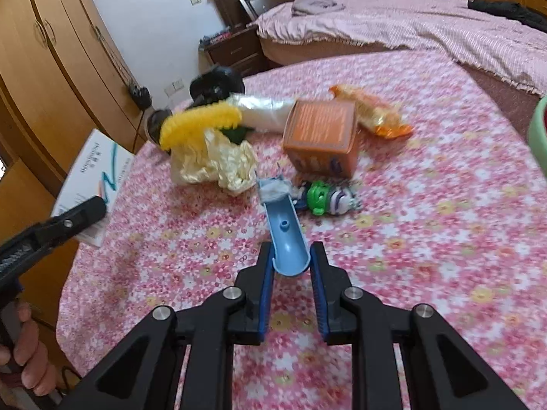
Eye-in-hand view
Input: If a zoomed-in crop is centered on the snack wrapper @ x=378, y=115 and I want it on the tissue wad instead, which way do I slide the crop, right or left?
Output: left
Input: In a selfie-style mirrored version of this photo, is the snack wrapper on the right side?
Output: no
